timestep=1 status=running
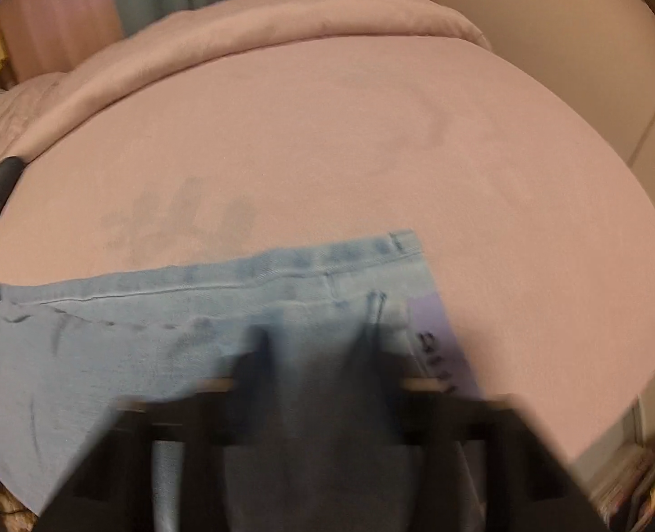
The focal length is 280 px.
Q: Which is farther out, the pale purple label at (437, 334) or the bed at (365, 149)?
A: The bed.
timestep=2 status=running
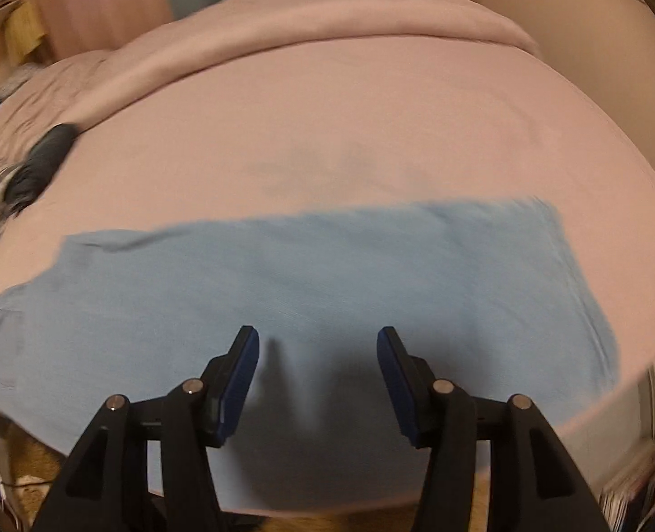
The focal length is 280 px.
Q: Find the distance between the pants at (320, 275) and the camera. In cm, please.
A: 15.6 cm.
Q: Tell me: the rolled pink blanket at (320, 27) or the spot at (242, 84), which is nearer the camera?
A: The spot at (242, 84).
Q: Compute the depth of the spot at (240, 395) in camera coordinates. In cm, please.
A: 8.3 cm.
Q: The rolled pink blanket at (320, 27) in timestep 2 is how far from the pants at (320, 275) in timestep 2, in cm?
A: 53.7 cm.
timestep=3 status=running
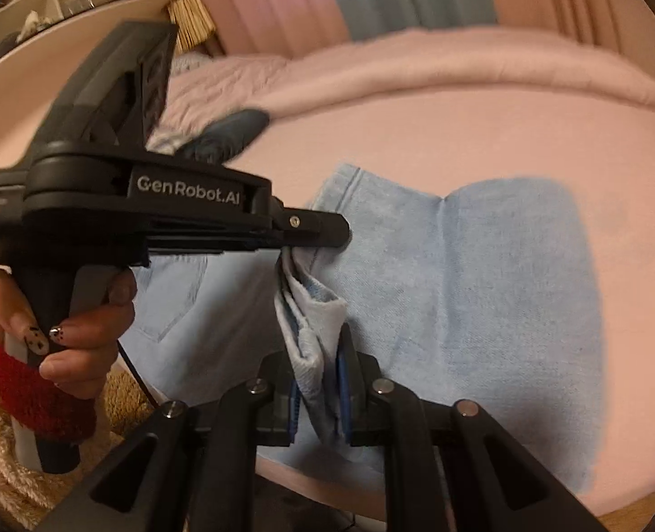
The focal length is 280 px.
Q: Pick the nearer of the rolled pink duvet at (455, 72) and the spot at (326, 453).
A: The spot at (326, 453).
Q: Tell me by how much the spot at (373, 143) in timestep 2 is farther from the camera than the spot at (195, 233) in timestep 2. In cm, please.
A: 3.1 cm.
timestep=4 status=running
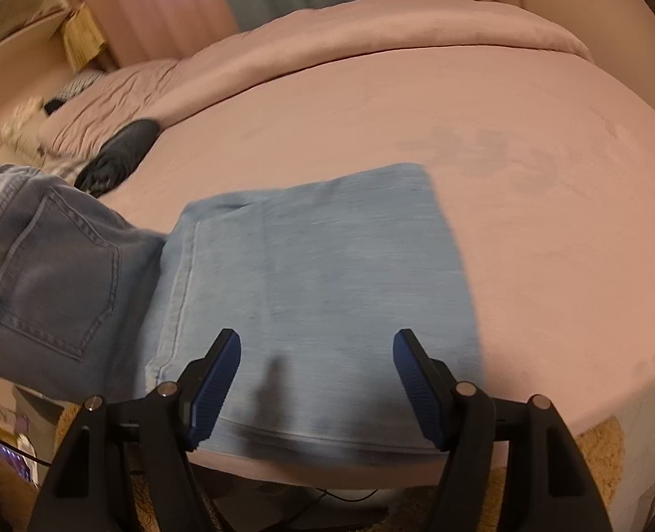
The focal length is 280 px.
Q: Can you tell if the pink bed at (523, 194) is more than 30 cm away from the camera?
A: No.
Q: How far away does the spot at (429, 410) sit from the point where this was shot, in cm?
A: 7.1 cm.
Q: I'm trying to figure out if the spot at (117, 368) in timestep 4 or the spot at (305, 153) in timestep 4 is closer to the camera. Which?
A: The spot at (117, 368) in timestep 4.
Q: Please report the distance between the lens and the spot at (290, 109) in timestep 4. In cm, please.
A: 36.9 cm.
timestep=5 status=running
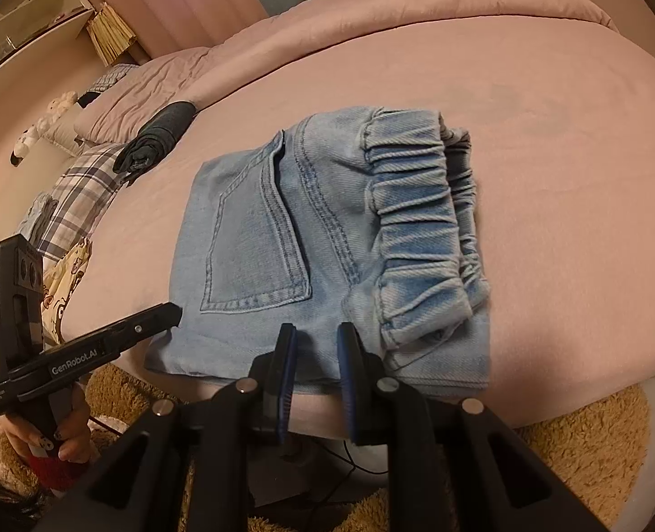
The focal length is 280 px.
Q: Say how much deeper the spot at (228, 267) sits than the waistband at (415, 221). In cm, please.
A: 7.3 cm.
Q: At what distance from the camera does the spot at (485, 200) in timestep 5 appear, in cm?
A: 14.2 cm.
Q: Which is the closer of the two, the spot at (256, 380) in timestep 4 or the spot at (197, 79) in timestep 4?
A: The spot at (256, 380) in timestep 4.
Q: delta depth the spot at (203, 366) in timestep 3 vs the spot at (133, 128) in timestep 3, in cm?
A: 9.9 cm.
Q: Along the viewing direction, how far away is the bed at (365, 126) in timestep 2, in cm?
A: 23.2 cm.
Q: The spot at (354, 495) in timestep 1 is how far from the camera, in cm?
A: 8.7 cm.
